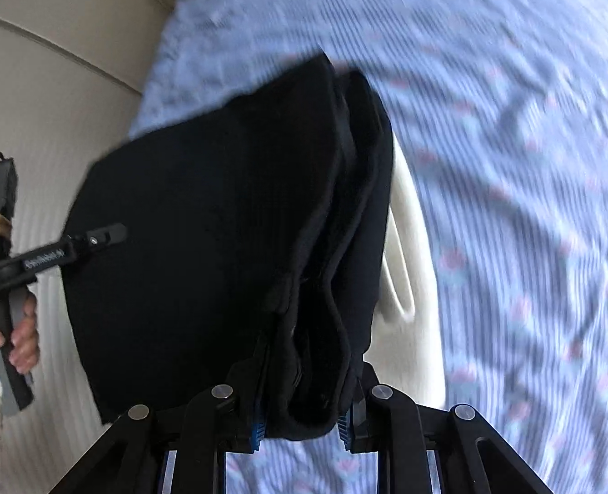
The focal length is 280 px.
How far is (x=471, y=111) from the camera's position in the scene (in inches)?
8.04

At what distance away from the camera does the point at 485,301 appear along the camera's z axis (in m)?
0.186

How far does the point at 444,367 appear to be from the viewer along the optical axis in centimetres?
19.4

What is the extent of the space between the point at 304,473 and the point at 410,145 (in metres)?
0.344

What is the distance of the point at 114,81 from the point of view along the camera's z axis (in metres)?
0.852

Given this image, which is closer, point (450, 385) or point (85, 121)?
point (450, 385)

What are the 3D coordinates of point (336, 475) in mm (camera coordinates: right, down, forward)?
(34, 229, 211)

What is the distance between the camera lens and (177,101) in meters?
0.406

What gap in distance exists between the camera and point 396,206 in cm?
20.1

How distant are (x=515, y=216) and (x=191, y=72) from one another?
0.529 metres

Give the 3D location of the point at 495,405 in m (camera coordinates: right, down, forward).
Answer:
(0.166, 0.132, 0.168)

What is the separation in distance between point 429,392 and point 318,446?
12.8 cm

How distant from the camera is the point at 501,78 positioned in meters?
0.191

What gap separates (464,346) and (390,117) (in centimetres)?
21.4

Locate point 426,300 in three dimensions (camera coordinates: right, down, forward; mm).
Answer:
(88, 37, 184)

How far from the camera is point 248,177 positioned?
7.77 inches

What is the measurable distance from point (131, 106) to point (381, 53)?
116.9cm

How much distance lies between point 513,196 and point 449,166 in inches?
2.45

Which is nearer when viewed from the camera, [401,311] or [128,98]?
[401,311]

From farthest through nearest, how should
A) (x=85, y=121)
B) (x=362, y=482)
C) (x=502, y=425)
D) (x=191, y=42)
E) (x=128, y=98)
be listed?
(x=128, y=98) → (x=85, y=121) → (x=191, y=42) → (x=362, y=482) → (x=502, y=425)

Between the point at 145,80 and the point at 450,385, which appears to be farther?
the point at 145,80

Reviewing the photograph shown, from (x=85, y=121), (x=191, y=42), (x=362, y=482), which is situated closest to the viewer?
(x=362, y=482)

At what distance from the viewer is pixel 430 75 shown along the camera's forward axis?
223mm
